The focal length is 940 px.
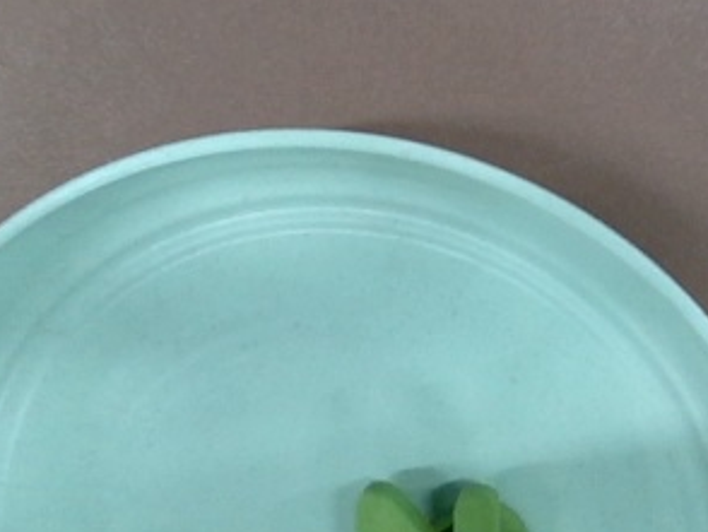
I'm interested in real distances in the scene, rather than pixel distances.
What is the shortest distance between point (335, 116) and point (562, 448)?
84mm

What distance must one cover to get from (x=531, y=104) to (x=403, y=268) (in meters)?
0.042

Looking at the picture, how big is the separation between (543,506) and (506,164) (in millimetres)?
73

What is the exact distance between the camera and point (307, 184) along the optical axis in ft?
0.602

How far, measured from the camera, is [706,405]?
17.4 centimetres

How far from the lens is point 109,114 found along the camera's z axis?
204mm

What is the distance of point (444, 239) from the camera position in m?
0.186

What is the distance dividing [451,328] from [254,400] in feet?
0.149

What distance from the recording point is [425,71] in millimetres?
190

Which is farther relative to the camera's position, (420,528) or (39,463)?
(39,463)

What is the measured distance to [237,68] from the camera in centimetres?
19.7

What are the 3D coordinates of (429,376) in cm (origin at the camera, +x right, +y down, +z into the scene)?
(1.6, 2.3, 19.4)

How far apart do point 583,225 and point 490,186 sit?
1.8 cm

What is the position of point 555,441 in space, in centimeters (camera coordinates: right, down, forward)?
(4.2, 3.7, 19.1)

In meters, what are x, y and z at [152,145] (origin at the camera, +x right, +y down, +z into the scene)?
(-0.041, -0.025, 0.204)

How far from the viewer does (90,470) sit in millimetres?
213

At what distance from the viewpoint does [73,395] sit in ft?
0.686

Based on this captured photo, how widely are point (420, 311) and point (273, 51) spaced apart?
6.1 cm

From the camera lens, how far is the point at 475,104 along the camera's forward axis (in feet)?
0.620
